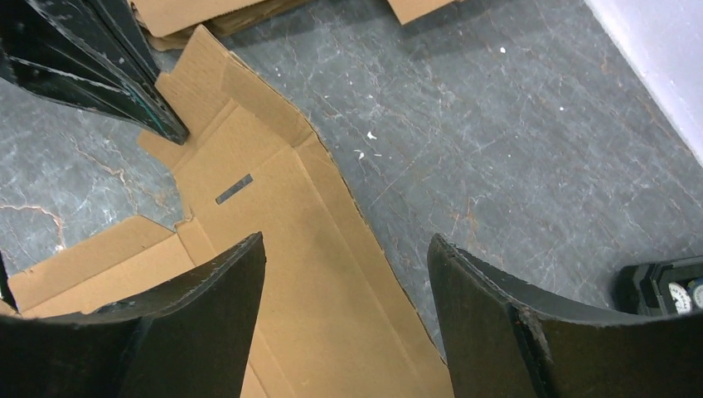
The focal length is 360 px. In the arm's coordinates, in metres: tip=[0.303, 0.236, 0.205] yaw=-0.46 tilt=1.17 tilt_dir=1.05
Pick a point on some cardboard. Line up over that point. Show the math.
Cardboard: at (342, 344)
Going straight down, the gripper lands at: (342, 244)
Error right in the picture ≈ 0.005 m
Error up in the picture ≈ -0.047 m
Picture right, in the arm's axes = (cos(yaw), sin(yaw)) = (cos(-0.46), sin(-0.46)) = (0.896, -0.444)
Picture up, in the arm's axes = (-sin(yaw), cos(yaw)) = (0.444, 0.896)
Move = error right × picture right + error up × picture up = 0.005 × (0.896, -0.444) + (-0.047) × (0.444, 0.896) = (-0.016, -0.044) m
Goal = tip + move = (0.303, 0.236) + (-0.016, -0.044) = (0.287, 0.192) m
Distance to move = √((-0.016)² + (-0.044)²) = 0.047 m
Lined up to begin with (within 0.02 m)? 0.047 ≥ 0.02, so no
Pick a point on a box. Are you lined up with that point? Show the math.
Box: at (169, 18)
Going straight down, the gripper lands at: (342, 244)
Error right in the picture ≈ -0.153 m
Error up in the picture ≈ 0.240 m
Picture right, in the arm's axes = (cos(yaw), sin(yaw)) = (cos(-0.46), sin(-0.46)) = (0.896, -0.444)
Picture up, in the arm's axes = (-sin(yaw), cos(yaw)) = (0.444, 0.896)
Move = error right × picture right + error up × picture up = -0.153 × (0.896, -0.444) + 0.240 × (0.444, 0.896) = (-0.031, 0.283) m
Goal = tip + move = (0.303, 0.236) + (-0.031, 0.283) = (0.272, 0.519) m
Distance to move = √((-0.031)² + 0.283²) = 0.285 m
Lined up (within 0.02 m)? 0.285 ≥ 0.02, so no
